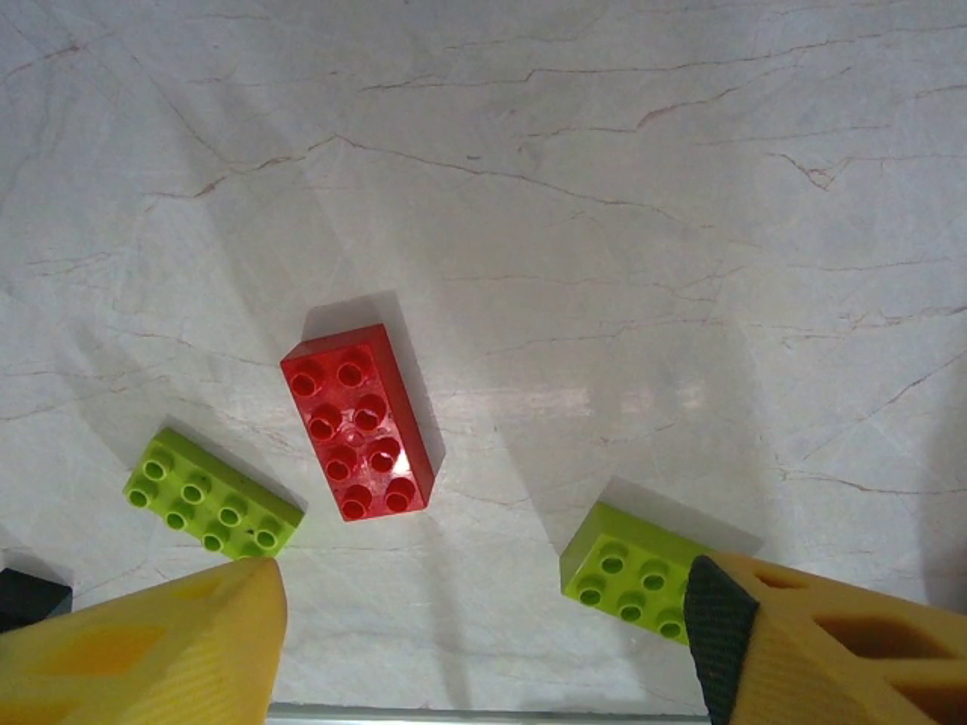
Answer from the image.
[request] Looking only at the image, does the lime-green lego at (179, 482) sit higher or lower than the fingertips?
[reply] The lime-green lego at (179, 482) is higher in the image.
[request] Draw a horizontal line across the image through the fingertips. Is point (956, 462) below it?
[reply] No.
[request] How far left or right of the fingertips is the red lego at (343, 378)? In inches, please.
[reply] 1.7 inches left, more or less.
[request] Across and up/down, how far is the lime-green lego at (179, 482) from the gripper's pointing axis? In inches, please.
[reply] Go 4.5 inches left and 2.6 inches down.
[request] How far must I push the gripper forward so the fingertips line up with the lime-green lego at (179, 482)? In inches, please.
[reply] That'd be 4.4 inches.
